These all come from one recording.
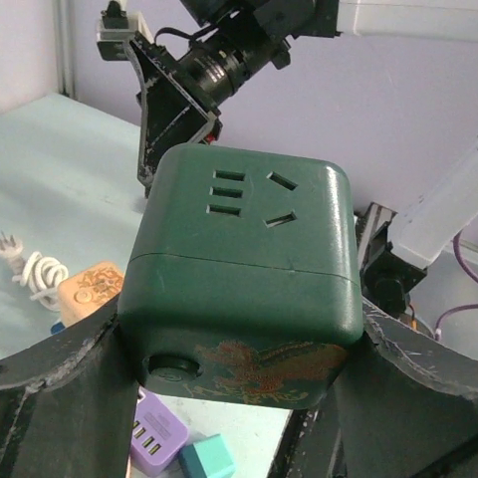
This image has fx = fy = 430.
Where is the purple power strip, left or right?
left
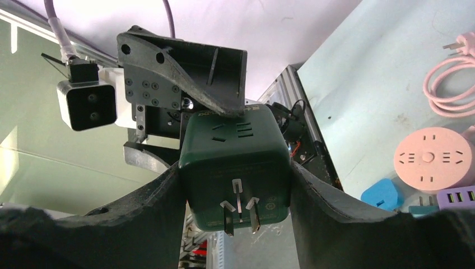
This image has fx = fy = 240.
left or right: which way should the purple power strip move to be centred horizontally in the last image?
left
